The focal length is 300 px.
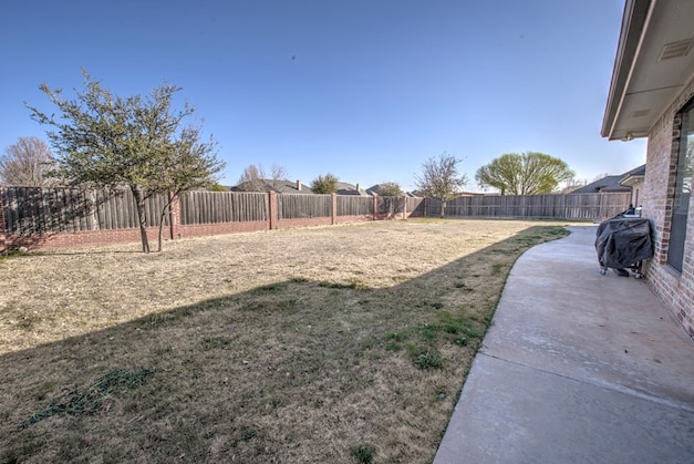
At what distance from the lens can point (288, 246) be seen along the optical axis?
31.1 feet

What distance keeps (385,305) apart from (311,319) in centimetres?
103

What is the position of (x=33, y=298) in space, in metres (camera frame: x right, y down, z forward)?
(-4.54, 0.96, 4.34)

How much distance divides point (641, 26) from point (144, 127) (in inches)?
353

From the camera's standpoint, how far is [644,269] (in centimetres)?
505

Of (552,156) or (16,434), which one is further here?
(552,156)

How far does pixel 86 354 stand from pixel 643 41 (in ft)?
19.0

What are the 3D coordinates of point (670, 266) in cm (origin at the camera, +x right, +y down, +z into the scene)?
(428, 45, 400)

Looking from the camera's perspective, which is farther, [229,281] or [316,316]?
[229,281]

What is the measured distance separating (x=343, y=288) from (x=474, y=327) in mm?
2140

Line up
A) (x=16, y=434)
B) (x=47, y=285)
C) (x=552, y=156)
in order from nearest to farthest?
(x=16, y=434) → (x=47, y=285) → (x=552, y=156)

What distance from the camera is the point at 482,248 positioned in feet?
28.7

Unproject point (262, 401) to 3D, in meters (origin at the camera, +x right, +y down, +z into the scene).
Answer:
(-0.57, 1.15, 2.03)

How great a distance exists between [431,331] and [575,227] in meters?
17.0

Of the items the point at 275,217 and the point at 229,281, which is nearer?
the point at 229,281

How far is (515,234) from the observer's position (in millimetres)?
12667

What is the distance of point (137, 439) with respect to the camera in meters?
1.72

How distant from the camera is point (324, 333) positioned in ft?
10.2

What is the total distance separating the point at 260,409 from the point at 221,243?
357 inches

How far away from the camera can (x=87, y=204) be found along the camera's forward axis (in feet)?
29.6

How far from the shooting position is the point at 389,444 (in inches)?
63.8

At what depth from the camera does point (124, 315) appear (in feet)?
12.2

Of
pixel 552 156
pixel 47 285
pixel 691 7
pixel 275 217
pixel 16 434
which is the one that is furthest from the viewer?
pixel 552 156
